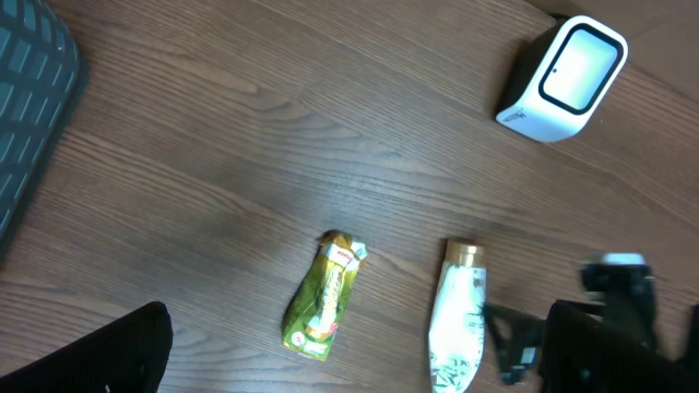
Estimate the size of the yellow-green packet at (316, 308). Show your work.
Real span ≈ 13.7 cm
Edges: (300, 352), (345, 233)
Span in pixels = √((345 - 300)² + (352 - 233)²) = 127 px
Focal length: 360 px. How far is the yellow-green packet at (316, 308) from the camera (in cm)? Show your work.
Distance = focal length × real span / span in pixels = 360 × 13.7 / 127 = 38.8 cm
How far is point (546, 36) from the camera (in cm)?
40.6
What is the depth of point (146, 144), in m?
0.383
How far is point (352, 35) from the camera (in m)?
0.421
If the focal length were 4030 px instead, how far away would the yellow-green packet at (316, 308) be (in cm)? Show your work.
Distance = focal length × real span / span in pixels = 4030 × 13.7 / 127 = 434.7 cm
